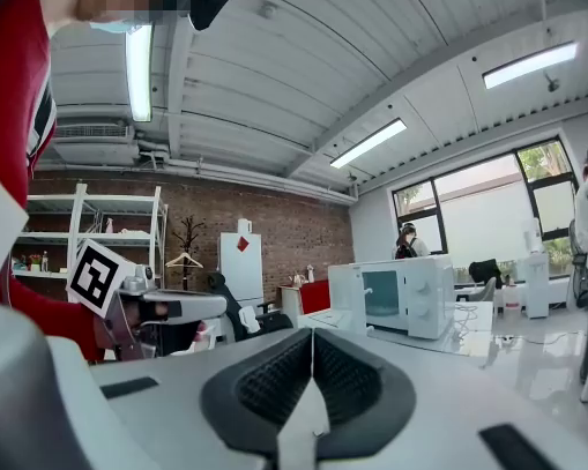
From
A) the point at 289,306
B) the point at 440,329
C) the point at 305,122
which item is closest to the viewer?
the point at 440,329

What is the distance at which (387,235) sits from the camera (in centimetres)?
335.3

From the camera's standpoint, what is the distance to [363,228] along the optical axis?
3.876 meters

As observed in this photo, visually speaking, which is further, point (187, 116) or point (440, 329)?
point (187, 116)

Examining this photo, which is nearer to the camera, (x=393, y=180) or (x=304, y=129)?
(x=304, y=129)

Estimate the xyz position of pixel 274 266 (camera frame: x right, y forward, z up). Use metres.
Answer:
(-0.346, 3.000, -0.541)

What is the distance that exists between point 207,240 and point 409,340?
2685mm

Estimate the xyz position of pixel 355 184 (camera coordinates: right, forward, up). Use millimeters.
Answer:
(1422, 3862, 1212)

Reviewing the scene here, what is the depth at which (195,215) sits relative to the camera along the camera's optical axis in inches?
97.90

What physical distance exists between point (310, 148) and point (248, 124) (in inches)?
38.08

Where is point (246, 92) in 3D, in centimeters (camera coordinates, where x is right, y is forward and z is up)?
(-54.6, 160.3, 154.8)

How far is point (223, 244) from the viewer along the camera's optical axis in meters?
2.073

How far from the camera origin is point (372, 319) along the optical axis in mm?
616

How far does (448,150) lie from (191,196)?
4299 mm

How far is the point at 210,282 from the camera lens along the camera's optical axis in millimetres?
1743

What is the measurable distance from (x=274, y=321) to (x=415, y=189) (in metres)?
3.533

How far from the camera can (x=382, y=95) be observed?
1.436 meters

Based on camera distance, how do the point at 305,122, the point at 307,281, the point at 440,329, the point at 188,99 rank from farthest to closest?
the point at 307,281 > the point at 305,122 > the point at 188,99 > the point at 440,329

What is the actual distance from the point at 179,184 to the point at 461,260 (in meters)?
4.833

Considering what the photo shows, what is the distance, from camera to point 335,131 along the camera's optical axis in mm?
2061

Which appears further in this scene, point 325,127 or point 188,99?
point 325,127

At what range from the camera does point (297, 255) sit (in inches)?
128.59

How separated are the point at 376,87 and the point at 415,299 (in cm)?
217.8
